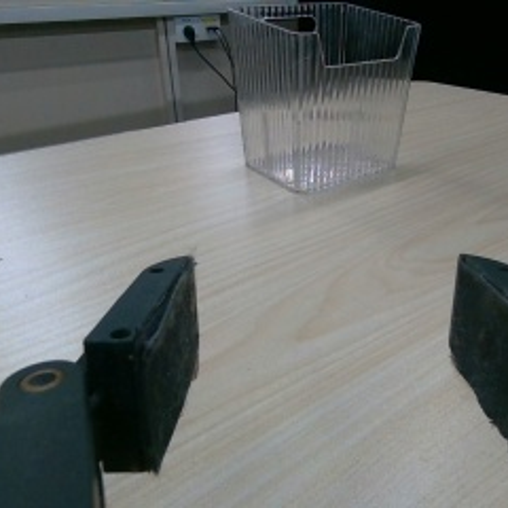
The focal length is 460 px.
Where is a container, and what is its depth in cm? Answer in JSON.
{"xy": [329, 79], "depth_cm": 29.3}
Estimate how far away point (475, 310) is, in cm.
9.3
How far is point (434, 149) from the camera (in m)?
0.416
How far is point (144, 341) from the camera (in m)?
0.068
